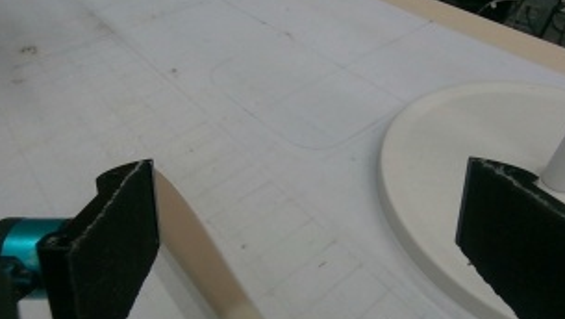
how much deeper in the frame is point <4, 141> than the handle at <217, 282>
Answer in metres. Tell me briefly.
About 0.083 m further away.

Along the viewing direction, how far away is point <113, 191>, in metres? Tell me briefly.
Approximately 0.080 m.

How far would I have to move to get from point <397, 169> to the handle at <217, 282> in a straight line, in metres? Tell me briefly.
Roughly 0.125 m.

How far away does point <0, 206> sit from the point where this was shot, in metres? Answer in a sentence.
I'd estimate 0.245 m.

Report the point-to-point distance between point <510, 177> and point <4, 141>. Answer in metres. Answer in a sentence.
I'd say 0.326 m.

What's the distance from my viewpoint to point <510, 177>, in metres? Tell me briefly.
Somewhere near 0.085 m.

